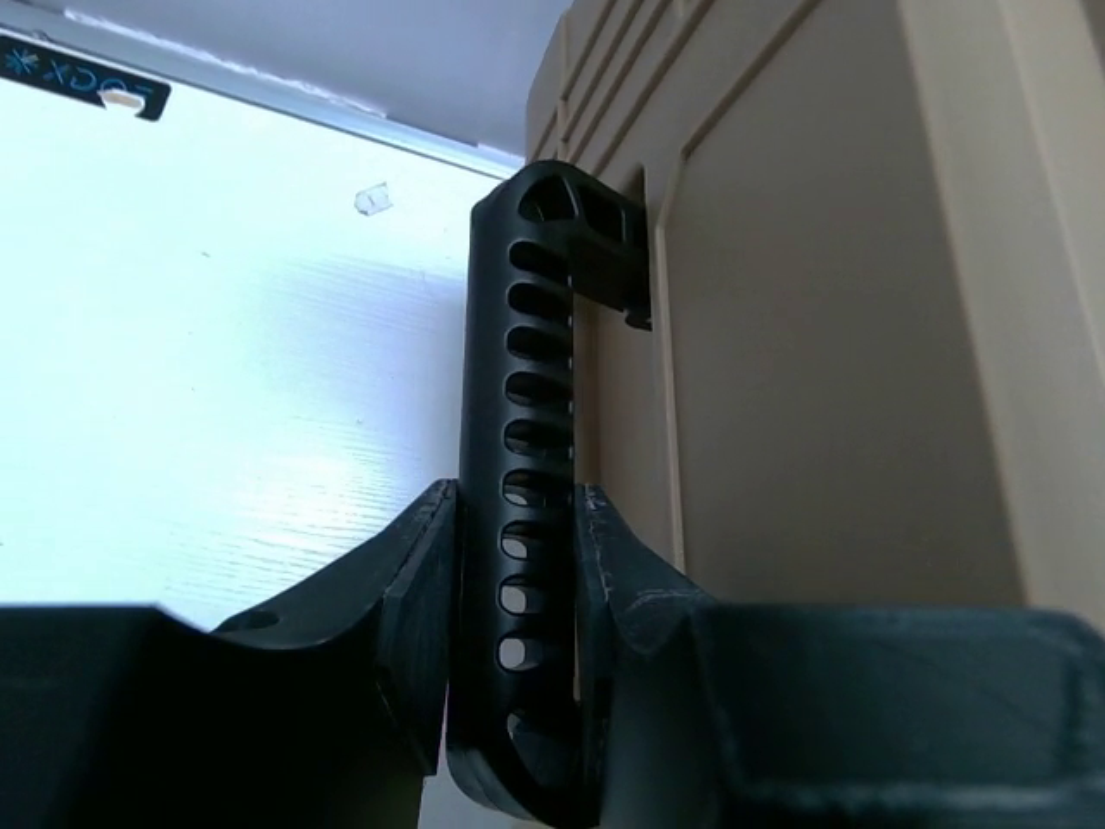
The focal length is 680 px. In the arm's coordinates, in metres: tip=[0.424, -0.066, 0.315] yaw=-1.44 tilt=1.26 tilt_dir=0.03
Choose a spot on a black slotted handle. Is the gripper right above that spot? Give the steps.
Black slotted handle: at (539, 329)
Where the gripper would land: (515, 497)
Gap right in the picture ≈ 0.003 m
Gap up in the picture ≈ 0.039 m
Picture right, in the arm's axes = (cos(yaw), sin(yaw)) = (cos(-1.44), sin(-1.44)) = (0.130, -0.991)
Picture up, in the arm's axes = (-sin(yaw), cos(yaw)) = (0.991, 0.130)
Move = gap right · picture right + gap up · picture up = 0.003 · (0.130, -0.991) + 0.039 · (0.991, 0.130) = (0.039, 0.002) m
Goal = tip + move = (0.424, -0.066) + (0.039, 0.002) = (0.463, -0.064) m
Length of the move = √(0.039² + 0.002²) = 0.039 m
Lined up (within 0.02 m)? 0.039 ≥ 0.02, so no
